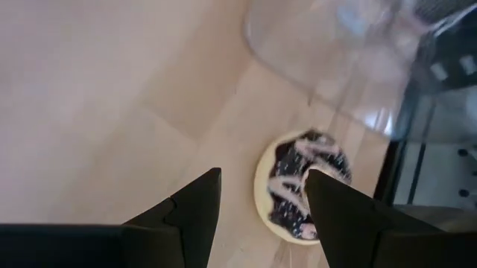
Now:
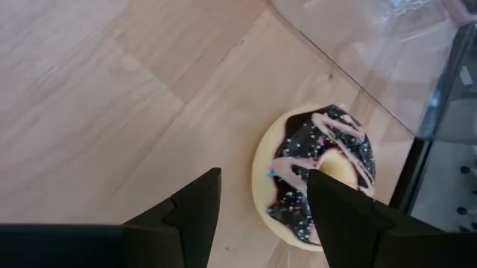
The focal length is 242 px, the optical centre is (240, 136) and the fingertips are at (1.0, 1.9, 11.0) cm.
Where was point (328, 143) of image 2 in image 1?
[309, 161]
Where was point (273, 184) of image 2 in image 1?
[270, 198]
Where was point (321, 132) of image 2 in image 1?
[303, 154]
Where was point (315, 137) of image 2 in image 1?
[299, 158]
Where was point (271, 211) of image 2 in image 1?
[271, 218]
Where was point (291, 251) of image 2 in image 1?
[292, 247]
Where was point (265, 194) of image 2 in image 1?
[265, 205]
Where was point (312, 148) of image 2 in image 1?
[297, 167]
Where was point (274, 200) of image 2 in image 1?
[272, 209]
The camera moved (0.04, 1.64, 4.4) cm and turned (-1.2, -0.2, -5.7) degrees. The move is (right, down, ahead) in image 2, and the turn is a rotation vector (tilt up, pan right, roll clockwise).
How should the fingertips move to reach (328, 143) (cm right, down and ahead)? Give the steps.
In image 1: (309, 161)
Lens distortion: small
With the camera's turn undone = (309, 161) rotated by (1.2, 0.2, 5.7) degrees = (307, 163)
Parallax in x = 307 - 328 = -21 px
Pixels from centre = 307 - 240 = 67 px
Depth = (focal length * move right - pixels from centre * move ahead) / parallax = (242 * 0.04 - 67 * 4.4) / (-21) = (9.68 - 294.8) / (-21) = -285.12 / (-21) = 13.6 cm
Right of the camera = (x - centre x) * depth / focal length = (328 - 240) * 13.6 / 242 = 4.9 cm
Down from the camera = (y - centre y) * depth / focal length = (143 - 136) * 13.6 / 242 = 0.4 cm
From the fingertips = (right, down, depth) - fingertips = (4.9, 0.4, 13.6) - (1.0, 1.9, 11.0) = (3.9, -1.5, 2.6) cm
Between the fingers? no
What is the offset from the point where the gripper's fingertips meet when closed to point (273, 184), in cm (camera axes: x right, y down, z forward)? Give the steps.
In image 1: (270, 198)
Lens distortion: small
With the camera's turn undone = (270, 198) rotated by (1.2, 0.2, 5.7) degrees = (265, 195)
Parallax in y = 195 - 184 = 11 px
Pixels from centre = 195 - 136 = 59 px
Depth = (focal length * move down - pixels from centre * move ahead) / parallax = (242 * 1.64 - 59 * 4.4) / 11 = (396.88 - 259.6) / 11 = 137.28 / 11 = 12.5 cm
Right of the camera = (x - centre x) * depth / focal length = (273 - 240) * 12.5 / 242 = 1.7 cm
Down from the camera = (y - centre y) * depth / focal length = (184 - 136) * 12.5 / 242 = 2.5 cm
From the fingertips = (right, down, depth) - fingertips = (1.7, 2.5, 12.5) - (1.0, 1.9, 11.0) = (0.7, 0.6, 1.5) cm
Between the fingers? maybe
